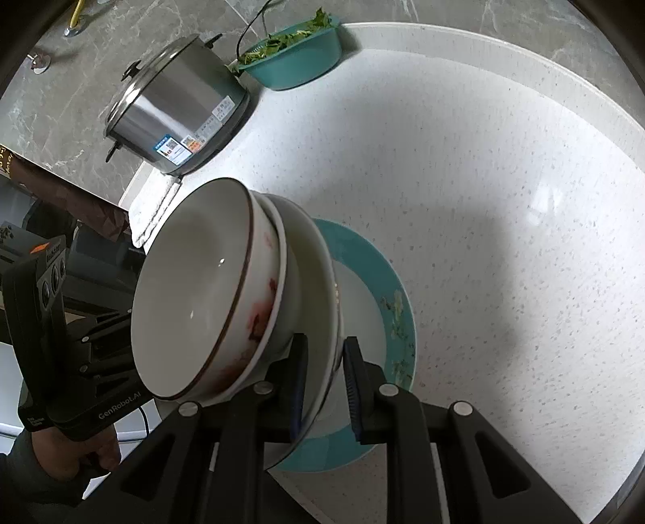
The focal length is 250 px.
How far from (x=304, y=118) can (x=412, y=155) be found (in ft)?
0.532

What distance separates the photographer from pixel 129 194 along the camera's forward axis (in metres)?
0.432

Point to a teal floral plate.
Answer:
[397,306]

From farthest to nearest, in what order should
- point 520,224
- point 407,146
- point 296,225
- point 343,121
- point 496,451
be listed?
point 343,121 → point 407,146 → point 520,224 → point 296,225 → point 496,451

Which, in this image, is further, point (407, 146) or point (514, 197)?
point (407, 146)

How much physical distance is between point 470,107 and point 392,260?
20.0 centimetres

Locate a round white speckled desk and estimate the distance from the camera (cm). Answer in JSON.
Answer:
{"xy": [483, 201], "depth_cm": 15.5}

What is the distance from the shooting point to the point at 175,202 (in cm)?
34.8

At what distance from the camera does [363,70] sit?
0.849 ft

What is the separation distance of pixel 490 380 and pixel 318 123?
1.014ft

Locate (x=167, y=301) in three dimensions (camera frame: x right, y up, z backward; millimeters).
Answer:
(-99, -14, -134)

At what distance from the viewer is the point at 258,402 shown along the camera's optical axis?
0.070 metres

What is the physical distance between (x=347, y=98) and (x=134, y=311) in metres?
0.320

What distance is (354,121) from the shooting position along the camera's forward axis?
231mm

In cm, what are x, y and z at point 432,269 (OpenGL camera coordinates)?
(7.8, 0.7, -16.0)

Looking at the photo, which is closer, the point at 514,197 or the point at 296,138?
the point at 514,197

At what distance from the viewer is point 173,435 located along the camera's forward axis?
0.054 metres

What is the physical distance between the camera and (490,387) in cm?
12.1

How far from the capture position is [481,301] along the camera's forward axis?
0.140m
